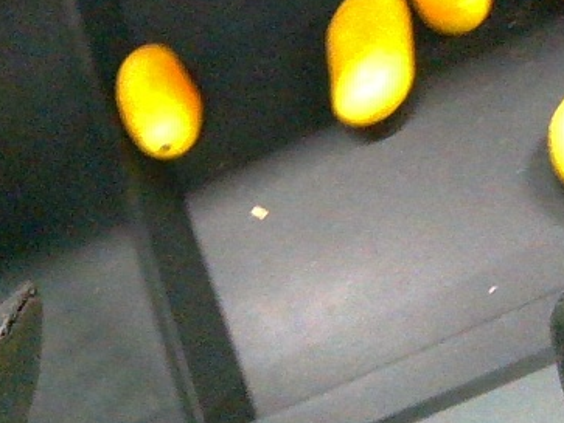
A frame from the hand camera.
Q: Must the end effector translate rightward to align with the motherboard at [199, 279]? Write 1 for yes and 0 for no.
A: The camera can't see the motherboard from here.
